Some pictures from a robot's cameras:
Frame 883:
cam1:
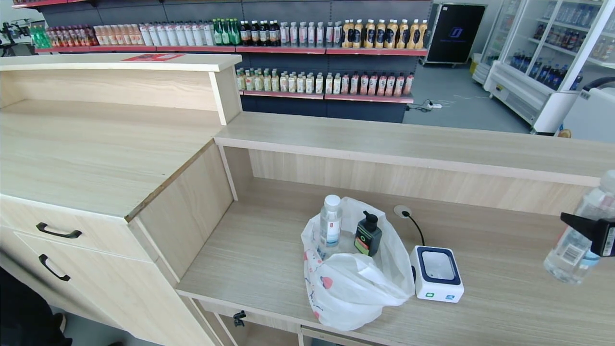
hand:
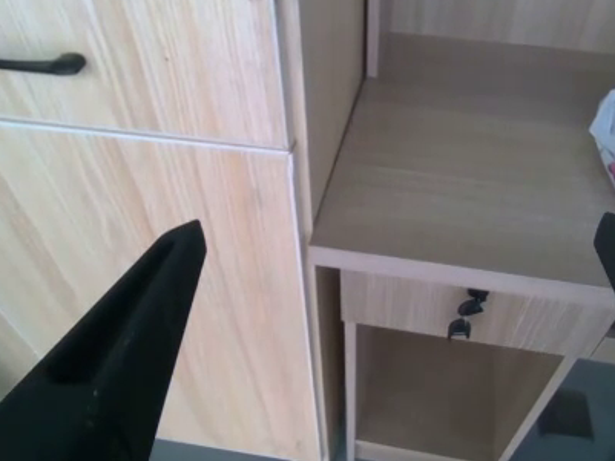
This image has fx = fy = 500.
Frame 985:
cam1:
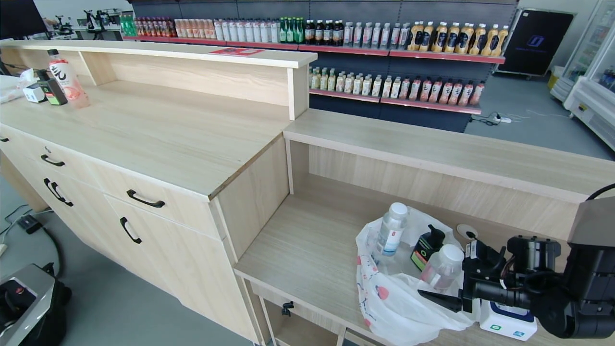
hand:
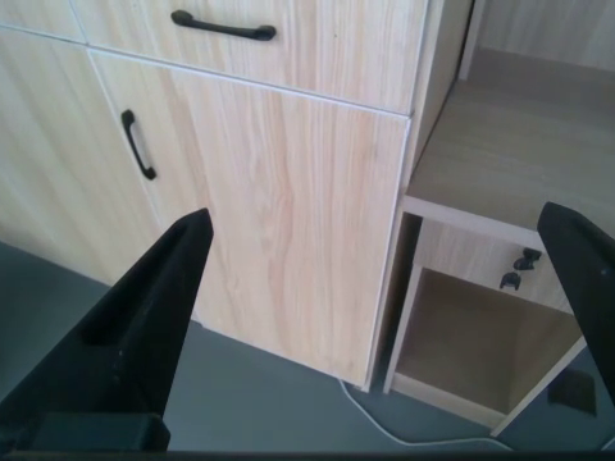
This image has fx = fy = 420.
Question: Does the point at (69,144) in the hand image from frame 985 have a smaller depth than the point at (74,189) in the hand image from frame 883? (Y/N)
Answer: N

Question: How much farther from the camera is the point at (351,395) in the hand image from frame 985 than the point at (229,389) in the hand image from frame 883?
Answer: 10.5 inches

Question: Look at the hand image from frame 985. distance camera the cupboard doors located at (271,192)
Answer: 24.3 inches

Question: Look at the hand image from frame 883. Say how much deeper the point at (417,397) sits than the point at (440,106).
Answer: 11.8 inches

